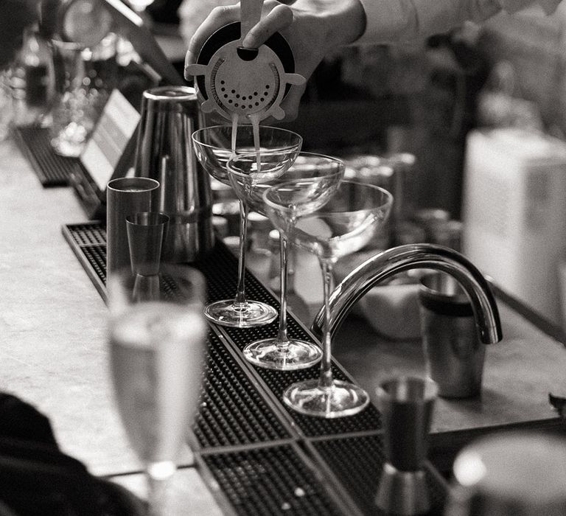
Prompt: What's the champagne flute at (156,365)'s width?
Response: 0.06 meters

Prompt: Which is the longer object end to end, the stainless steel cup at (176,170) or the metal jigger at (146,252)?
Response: The stainless steel cup

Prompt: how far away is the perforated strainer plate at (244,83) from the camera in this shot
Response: 1.38 meters

